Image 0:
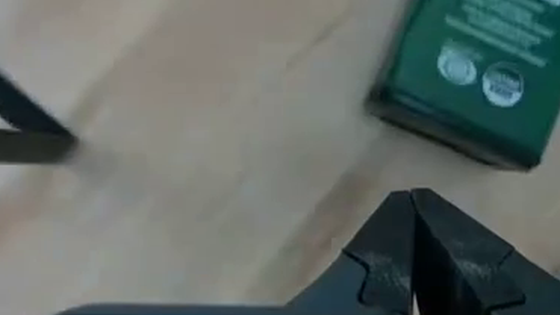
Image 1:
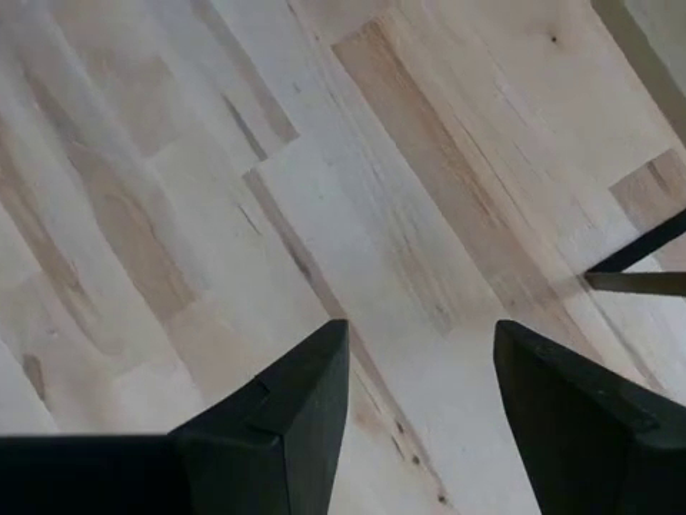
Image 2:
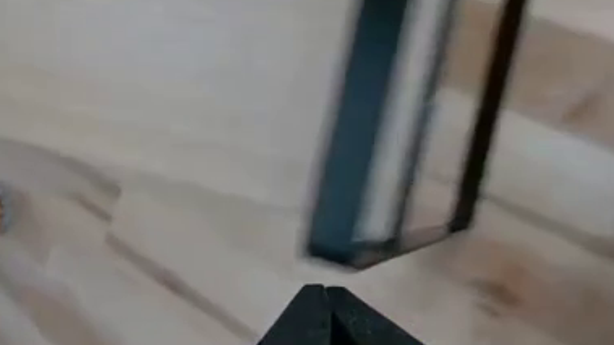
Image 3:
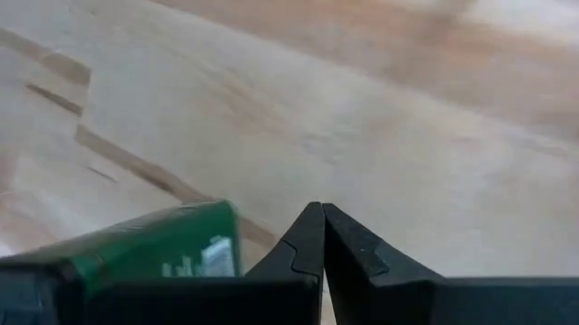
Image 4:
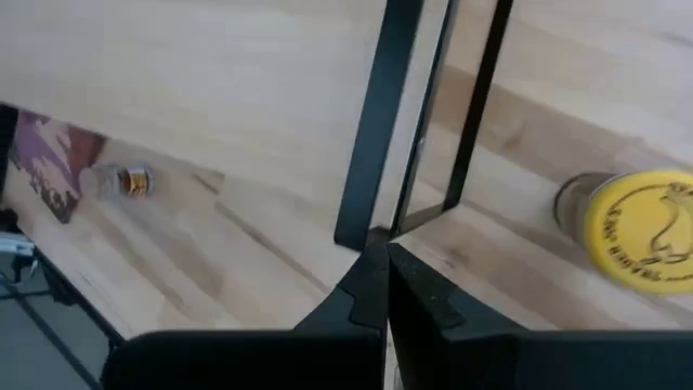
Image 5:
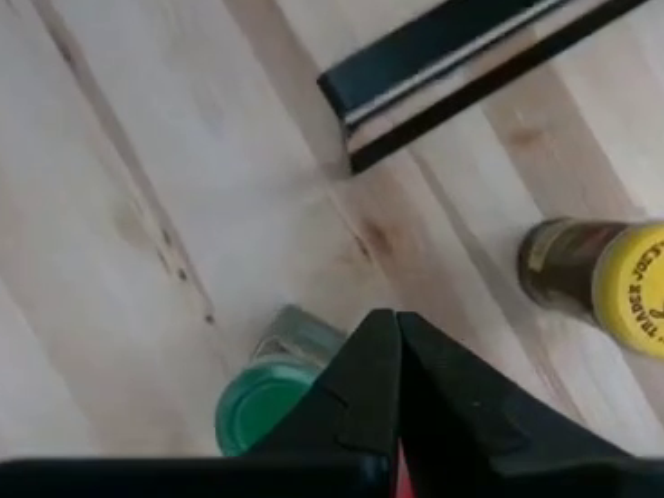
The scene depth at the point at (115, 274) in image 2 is 34.2 cm.
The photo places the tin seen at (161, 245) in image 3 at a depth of 9.7 cm.
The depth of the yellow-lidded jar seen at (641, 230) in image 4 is 13.4 cm.
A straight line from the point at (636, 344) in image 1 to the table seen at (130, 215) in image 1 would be 30.7 cm long.
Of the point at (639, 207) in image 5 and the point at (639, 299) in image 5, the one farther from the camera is the point at (639, 207) in image 5.
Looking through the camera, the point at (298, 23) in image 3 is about 12.6 cm away.
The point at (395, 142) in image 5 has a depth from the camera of 30.3 cm.
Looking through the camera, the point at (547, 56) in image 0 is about 12.9 cm away.
